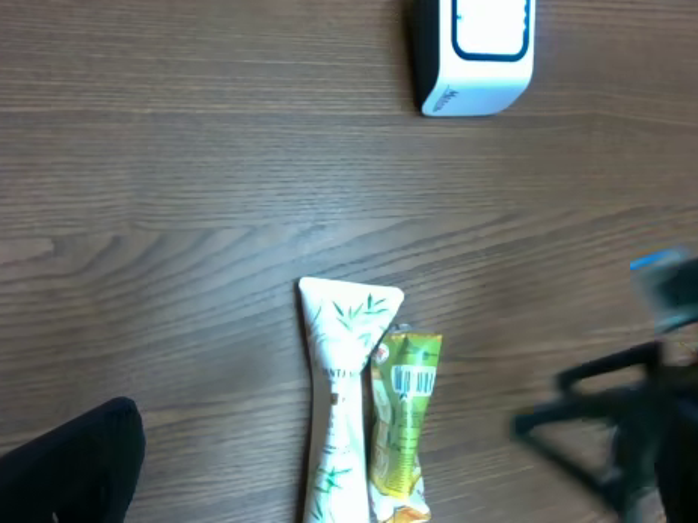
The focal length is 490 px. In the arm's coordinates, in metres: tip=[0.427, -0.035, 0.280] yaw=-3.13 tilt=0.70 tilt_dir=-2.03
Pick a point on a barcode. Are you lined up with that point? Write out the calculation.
Barcode: at (413, 379)
Where the gripper would land, going straight down: (251, 354)
Error right in the image ≈ 0.101 m
Error up in the image ≈ -0.013 m
Image right, in the arm's axes = (cos(yaw), sin(yaw)) = (cos(-3.13), sin(-3.13)) = (-1.000, -0.012)
Image up, in the arm's axes = (-sin(yaw), cos(yaw)) = (0.012, -1.000)
Move = error right * image right + error up * image up = 0.101 * (-1.000, -0.012) + (-0.013) * (0.012, -1.000) = (-0.101, 0.012) m
Target = tip + move = (0.427, -0.035) + (-0.101, 0.012) = (0.326, -0.023) m
Distance to move = sqrt((-0.101)^2 + 0.012^2) = 0.102 m
Lined up (within 0.02 m)? 0.102 >= 0.02, so no
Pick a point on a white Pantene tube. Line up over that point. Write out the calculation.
White Pantene tube: at (350, 309)
Where the gripper would land, going straight down: (251, 354)
Error right in the image ≈ 0.065 m
Error up in the image ≈ 0.033 m
Image right, in the arm's axes = (cos(yaw), sin(yaw)) = (cos(-3.13), sin(-3.13)) = (-1.000, -0.012)
Image up, in the arm's axes = (-sin(yaw), cos(yaw)) = (0.012, -1.000)
Move = error right * image right + error up * image up = 0.065 * (-1.000, -0.012) + 0.033 * (0.012, -1.000) = (-0.065, -0.034) m
Target = tip + move = (0.427, -0.035) + (-0.065, -0.034) = (0.362, -0.069) m
Distance to move = sqrt((-0.065)^2 + (-0.034)^2) = 0.073 m
Already lined up (within 0.02 m)? 0.073 >= 0.02, so no
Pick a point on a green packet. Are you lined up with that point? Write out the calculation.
Green packet: at (407, 350)
Where the gripper would land, going straight down: (251, 354)
Error right in the image ≈ 0.098 m
Error up in the image ≈ 0.006 m
Image right, in the arm's axes = (cos(yaw), sin(yaw)) = (cos(-3.13), sin(-3.13)) = (-1.000, -0.012)
Image up, in the arm's axes = (-sin(yaw), cos(yaw)) = (0.012, -1.000)
Move = error right * image right + error up * image up = 0.098 * (-1.000, -0.012) + 0.006 * (0.012, -1.000) = (-0.098, -0.007) m
Target = tip + move = (0.427, -0.035) + (-0.098, -0.007) = (0.329, -0.042) m
Distance to move = sqrt((-0.098)^2 + (-0.007)^2) = 0.098 m
Lined up (within 0.02 m)? 0.098 >= 0.02, so no
